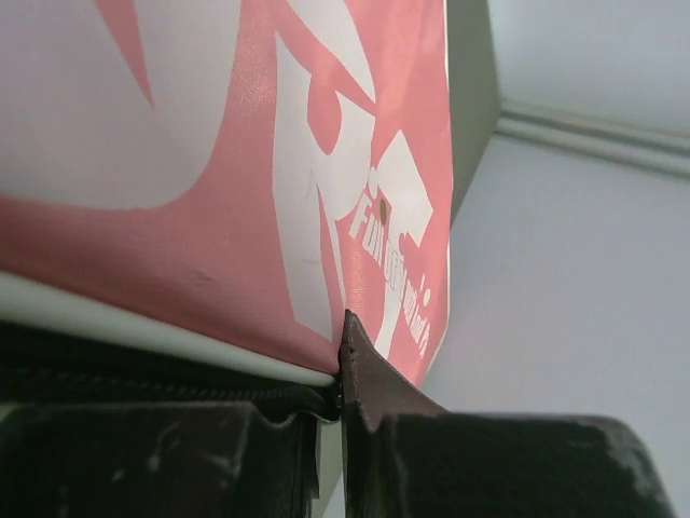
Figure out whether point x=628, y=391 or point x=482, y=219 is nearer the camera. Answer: point x=628, y=391
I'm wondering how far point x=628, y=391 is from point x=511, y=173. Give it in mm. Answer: 230
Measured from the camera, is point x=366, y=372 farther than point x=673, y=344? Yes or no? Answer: No.
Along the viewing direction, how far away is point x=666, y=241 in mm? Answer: 374
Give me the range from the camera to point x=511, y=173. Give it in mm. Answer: 437
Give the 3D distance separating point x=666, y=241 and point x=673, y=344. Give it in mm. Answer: 91
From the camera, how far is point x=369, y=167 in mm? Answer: 175
